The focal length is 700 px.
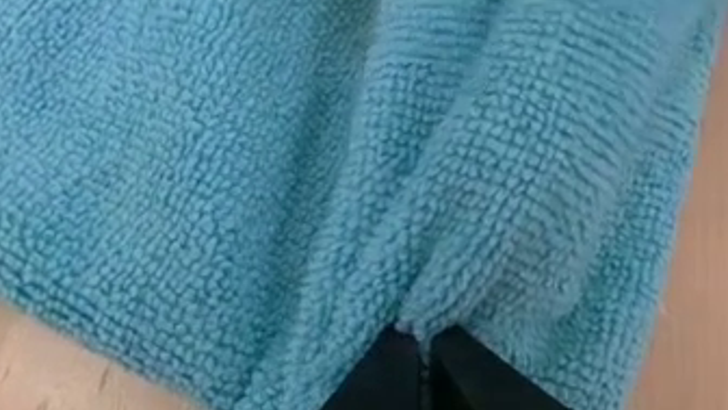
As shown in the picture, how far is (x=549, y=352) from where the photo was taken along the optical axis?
0.10 metres

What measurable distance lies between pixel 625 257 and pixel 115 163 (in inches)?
3.19

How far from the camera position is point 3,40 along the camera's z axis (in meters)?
0.12

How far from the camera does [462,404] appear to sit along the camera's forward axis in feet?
0.26

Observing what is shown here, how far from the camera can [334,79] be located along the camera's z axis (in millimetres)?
118

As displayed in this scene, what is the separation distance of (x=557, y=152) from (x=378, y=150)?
0.03 metres

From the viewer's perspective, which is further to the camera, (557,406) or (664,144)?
(664,144)

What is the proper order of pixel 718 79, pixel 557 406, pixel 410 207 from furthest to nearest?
pixel 718 79 → pixel 410 207 → pixel 557 406

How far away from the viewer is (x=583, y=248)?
0.10m

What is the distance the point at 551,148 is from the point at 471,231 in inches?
0.64

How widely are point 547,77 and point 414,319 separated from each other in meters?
0.04

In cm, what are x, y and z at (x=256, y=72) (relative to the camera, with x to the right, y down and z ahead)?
(-1.8, -2.2, 11.6)

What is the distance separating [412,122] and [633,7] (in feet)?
0.12

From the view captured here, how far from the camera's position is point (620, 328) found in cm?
10.6

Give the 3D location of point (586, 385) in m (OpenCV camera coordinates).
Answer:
(0.033, 0.027, 0.104)

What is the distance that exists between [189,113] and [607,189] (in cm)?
6.6

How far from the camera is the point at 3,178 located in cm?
10.8

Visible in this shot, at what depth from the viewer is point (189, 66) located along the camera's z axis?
4.54 inches

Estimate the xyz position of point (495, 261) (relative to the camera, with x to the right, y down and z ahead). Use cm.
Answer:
(1.8, 0.8, 9.8)

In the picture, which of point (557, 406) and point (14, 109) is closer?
point (557, 406)

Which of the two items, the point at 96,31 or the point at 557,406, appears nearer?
the point at 557,406

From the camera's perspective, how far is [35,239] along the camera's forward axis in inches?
4.13

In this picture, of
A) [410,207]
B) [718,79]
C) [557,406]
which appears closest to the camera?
[557,406]
